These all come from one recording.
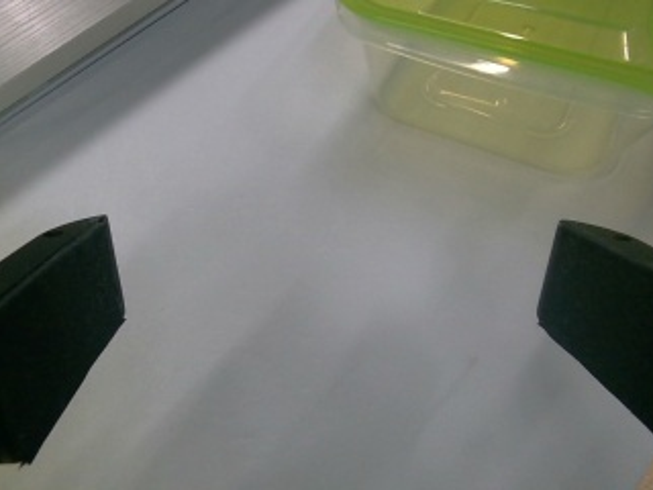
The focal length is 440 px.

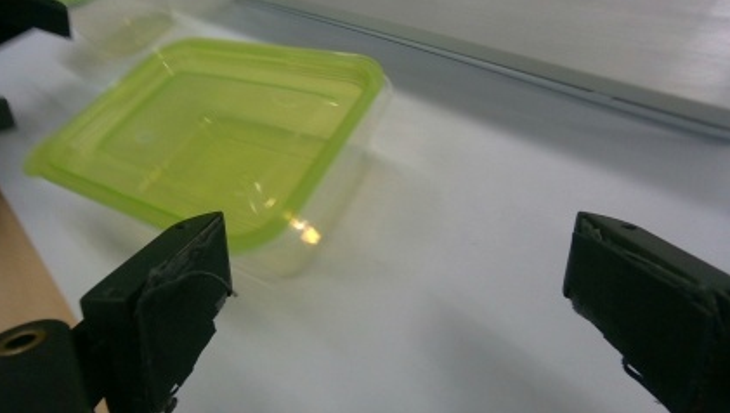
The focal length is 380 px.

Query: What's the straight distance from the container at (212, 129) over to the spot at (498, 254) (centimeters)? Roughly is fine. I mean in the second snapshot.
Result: ~18 centimeters
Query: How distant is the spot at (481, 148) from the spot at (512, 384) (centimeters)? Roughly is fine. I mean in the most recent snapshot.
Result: I'd say 11 centimeters.
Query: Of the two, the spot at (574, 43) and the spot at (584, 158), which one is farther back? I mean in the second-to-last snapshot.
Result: The spot at (574, 43).
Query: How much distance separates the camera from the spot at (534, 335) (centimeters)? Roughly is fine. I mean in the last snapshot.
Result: Estimated at 14 centimeters.
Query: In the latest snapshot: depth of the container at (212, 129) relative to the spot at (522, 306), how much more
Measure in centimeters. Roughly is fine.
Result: It's 9 centimeters farther away.
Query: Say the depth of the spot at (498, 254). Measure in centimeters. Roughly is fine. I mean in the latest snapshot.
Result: Somewhere near 16 centimeters.
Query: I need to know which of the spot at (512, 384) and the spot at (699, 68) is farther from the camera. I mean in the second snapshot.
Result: the spot at (699, 68)
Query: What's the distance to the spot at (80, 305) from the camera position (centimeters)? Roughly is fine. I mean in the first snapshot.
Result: It's roughly 8 centimeters from the lens.
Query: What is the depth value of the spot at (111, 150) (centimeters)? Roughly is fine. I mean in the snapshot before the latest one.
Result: Around 17 centimeters.
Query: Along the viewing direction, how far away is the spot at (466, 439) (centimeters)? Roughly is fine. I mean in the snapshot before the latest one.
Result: About 12 centimeters.
